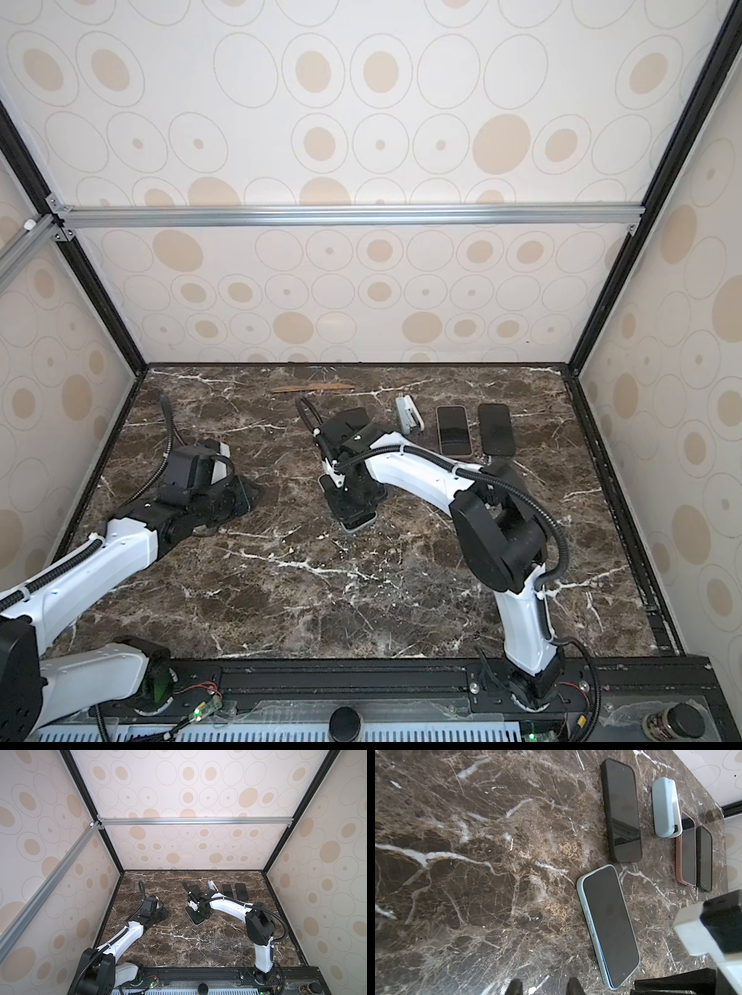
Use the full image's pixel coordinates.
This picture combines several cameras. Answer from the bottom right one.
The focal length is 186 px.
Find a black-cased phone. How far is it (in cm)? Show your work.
Location: (622, 810)
Endpoints: (616, 760), (626, 862)
Apparent size = √((626 - 616)² + (862 - 760)²) = 102 px
Actual size ≈ 15.2 cm
Depth = focal length · actual size / apparent size = 186 · 15.2 / 102 = 27.7 cm
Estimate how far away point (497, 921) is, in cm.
18.2
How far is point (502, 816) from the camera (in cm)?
19.5
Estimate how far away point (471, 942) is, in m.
0.168
